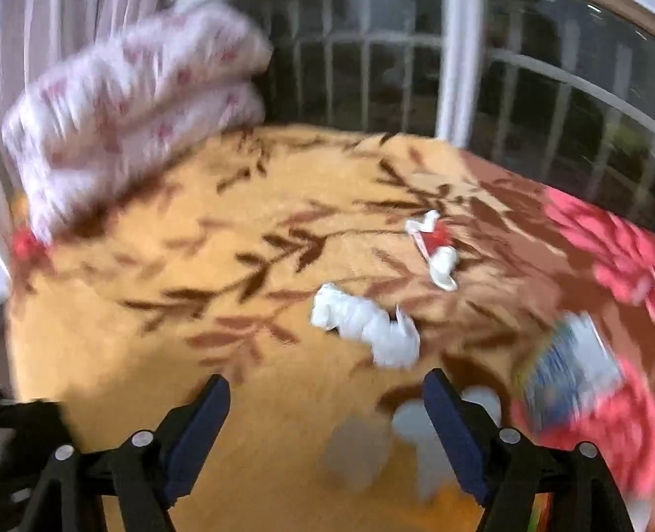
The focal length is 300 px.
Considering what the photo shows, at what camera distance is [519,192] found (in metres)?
0.40

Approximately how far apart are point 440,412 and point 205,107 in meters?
0.64

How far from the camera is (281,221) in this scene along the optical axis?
34.3 centimetres

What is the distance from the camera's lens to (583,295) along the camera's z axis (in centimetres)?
25.0

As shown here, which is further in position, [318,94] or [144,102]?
[318,94]

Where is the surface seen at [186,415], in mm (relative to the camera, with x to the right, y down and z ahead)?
(-45, 46, 80)

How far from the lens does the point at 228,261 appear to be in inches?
11.77

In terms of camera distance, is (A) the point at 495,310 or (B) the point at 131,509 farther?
(A) the point at 495,310

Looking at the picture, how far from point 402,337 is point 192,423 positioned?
0.16 metres

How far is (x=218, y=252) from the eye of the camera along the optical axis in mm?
310

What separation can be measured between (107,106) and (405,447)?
59.2cm

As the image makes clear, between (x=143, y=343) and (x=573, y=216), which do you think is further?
(x=573, y=216)

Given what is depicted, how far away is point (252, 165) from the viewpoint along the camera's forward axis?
18.49 inches

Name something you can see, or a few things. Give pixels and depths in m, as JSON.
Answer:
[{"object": "wrapper", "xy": [437, 249], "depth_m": 0.261}, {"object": "blue snack box", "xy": [570, 362], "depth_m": 0.132}, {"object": "tissue", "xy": [368, 325], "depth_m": 0.214}]

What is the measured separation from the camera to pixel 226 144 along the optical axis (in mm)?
539

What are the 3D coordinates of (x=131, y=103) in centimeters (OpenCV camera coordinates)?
(-33.1, -29.0, 38.3)

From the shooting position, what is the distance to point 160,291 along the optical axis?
0.28m

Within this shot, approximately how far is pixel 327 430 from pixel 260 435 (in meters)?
0.04
